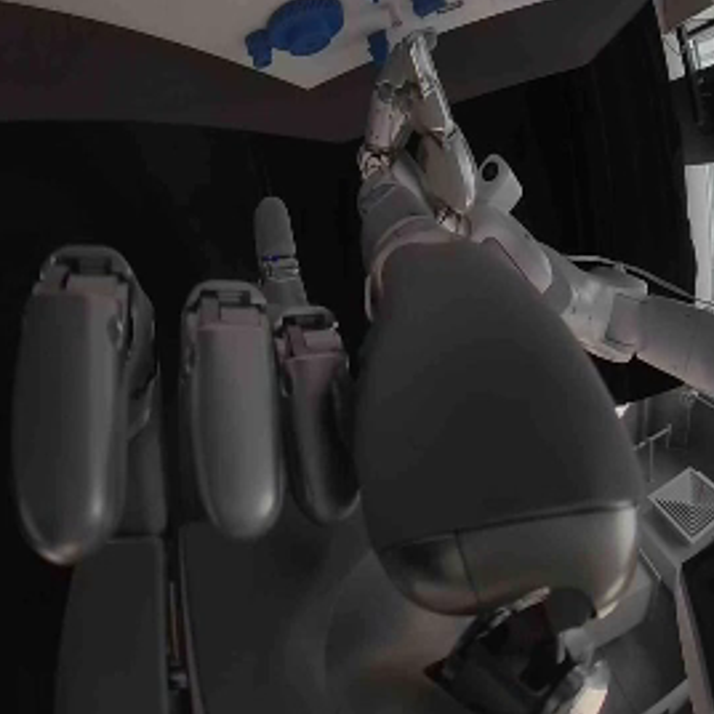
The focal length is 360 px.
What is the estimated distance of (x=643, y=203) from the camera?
1.134 metres

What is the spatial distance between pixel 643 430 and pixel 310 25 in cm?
297.1

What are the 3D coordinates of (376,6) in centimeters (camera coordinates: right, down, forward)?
(1.7, -22.9, 23.3)

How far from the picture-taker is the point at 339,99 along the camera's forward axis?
471 mm

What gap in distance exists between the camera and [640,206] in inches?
45.01

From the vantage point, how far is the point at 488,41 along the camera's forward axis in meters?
0.361

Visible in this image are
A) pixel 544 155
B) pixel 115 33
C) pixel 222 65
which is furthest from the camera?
pixel 544 155

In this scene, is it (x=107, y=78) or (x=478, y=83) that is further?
(x=478, y=83)

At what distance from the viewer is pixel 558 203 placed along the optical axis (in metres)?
1.305

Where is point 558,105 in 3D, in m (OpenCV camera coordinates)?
(0.875, -0.827, 1.214)

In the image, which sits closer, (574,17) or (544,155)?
(574,17)

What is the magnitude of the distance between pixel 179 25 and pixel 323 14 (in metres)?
0.105

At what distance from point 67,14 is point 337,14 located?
189 mm

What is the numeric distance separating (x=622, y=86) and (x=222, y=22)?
64.37 inches

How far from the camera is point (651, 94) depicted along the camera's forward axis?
0.995m

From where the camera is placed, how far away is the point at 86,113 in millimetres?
235

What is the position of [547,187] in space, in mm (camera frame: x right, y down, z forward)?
(793, -531, 1272)

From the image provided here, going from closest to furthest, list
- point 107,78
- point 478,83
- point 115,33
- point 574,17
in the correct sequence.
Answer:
point 115,33
point 107,78
point 574,17
point 478,83

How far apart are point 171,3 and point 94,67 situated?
0.086m

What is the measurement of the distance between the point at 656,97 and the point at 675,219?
420mm

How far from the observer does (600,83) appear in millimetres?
1095

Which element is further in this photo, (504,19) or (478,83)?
(478,83)

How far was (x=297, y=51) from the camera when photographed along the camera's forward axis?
0.783 ft
